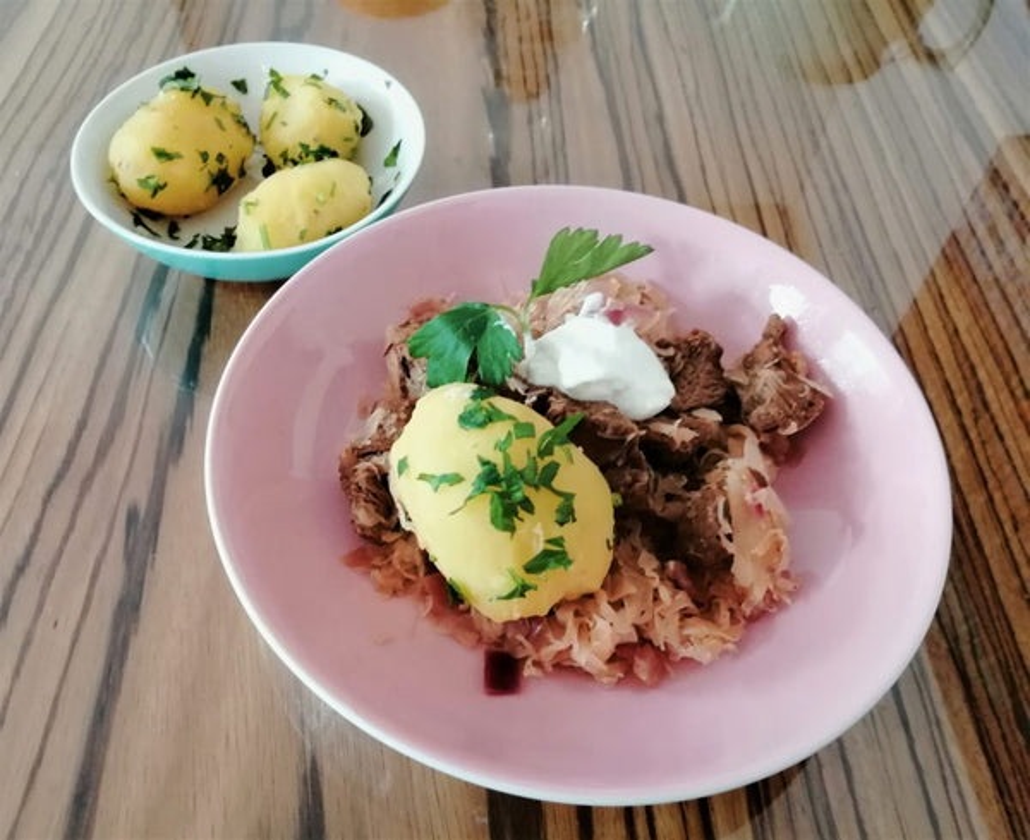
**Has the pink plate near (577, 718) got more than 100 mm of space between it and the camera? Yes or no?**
Yes

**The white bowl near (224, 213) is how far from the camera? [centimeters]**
Along the camera's viewing axis, the white bowl near (224, 213) is 50.6 cm out.

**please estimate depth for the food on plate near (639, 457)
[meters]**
The camera is separated from the food on plate near (639, 457) by 0.399 m.

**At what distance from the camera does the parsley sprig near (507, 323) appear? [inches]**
The z-distance from the camera to the parsley sprig near (507, 323) is 16.5 in.

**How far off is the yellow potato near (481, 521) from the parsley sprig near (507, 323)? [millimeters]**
In the real scene, the parsley sprig near (507, 323) and the yellow potato near (481, 521) are separated by 90 mm, point to point.

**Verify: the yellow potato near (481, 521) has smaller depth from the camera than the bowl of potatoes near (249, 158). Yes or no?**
Yes

